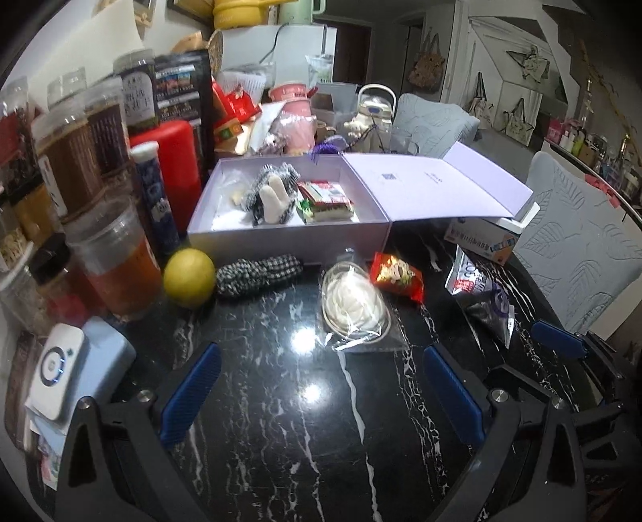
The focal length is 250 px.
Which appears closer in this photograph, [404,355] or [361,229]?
[404,355]

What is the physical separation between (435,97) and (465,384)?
7.859 ft

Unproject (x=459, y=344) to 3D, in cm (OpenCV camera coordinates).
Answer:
(14.7, 7.7, 22.2)

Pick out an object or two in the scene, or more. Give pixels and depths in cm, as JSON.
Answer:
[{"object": "red snack packet", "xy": [397, 275], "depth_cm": 24.3}, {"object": "checkered plush toy", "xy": [271, 193], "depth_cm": 29.8}, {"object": "silver-purple pouch", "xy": [481, 293], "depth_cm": 21.5}, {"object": "red-green snack pack", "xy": [327, 200], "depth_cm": 33.2}, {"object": "red canister", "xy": [173, 168], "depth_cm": 24.7}, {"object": "open lilac box", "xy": [281, 241], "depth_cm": 25.6}]

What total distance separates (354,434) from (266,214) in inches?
10.70

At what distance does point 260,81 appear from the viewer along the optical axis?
1.473 feet

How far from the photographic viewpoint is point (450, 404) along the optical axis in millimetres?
77

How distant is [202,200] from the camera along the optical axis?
0.899 ft

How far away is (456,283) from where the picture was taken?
219 millimetres

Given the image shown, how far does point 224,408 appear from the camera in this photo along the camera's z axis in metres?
0.17

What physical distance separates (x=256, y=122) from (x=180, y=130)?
0.785 feet

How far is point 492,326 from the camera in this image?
22.2 cm

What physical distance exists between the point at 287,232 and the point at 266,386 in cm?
14.9

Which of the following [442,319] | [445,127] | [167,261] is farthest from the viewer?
[445,127]

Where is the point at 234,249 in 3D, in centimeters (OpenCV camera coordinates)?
(-9.0, -2.4, 25.0)

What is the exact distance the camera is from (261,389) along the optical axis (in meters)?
0.18

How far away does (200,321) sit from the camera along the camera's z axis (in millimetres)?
221

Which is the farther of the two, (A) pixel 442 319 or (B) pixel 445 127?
(B) pixel 445 127
